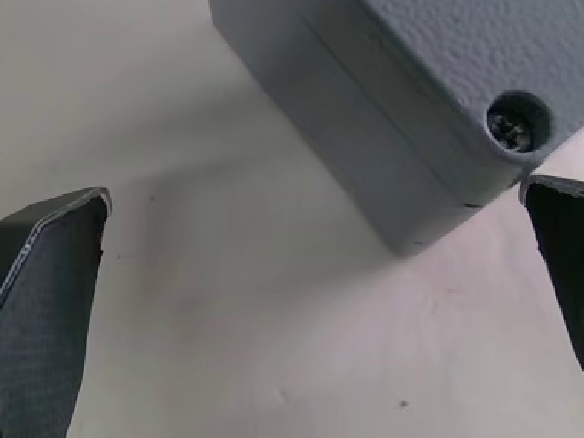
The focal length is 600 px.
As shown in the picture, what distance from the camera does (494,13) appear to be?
0.223 feet

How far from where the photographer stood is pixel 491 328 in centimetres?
11.1

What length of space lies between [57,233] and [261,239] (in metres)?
0.046

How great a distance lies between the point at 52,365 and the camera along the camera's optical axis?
0.076 m

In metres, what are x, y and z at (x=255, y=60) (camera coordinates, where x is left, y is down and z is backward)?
(0.007, -0.031, -0.116)

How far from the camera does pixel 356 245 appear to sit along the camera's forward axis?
11.8cm

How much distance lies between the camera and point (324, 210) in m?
0.120

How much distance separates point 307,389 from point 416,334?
22 mm

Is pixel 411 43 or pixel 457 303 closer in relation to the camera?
pixel 411 43

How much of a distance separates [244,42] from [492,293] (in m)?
0.067

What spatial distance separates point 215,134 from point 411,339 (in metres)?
0.055

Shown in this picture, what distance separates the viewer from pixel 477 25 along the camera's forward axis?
0.221ft

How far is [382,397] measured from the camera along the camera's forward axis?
0.360 feet

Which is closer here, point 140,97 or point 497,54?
point 497,54

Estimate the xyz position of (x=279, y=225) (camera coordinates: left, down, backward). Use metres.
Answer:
(0.002, 0.001, -0.118)

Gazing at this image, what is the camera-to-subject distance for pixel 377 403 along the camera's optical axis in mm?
109

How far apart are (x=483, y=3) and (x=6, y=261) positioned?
0.063 metres

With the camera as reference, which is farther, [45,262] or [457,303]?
[457,303]

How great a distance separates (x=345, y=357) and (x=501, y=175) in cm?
5.5

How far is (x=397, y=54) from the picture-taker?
0.225 ft

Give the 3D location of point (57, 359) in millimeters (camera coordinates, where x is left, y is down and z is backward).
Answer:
(30, 18, -77)
